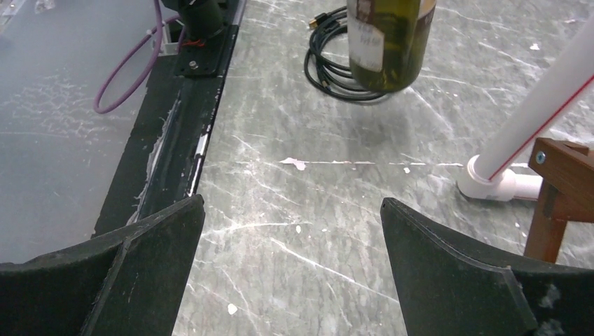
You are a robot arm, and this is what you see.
Q1. Do you need to move left to be aligned with the wine bottle @ (389,24)?
A1. No.

Q2. How far does the white pipe @ (564,84) sit from the gripper fingertips, in centimetres? Just the number.
A2. 17.0

Q3. Determine if the end effector, advanced 30 centimeters along its pointing direction, would still be short of the wine bottle @ (389,24).
A3. No.

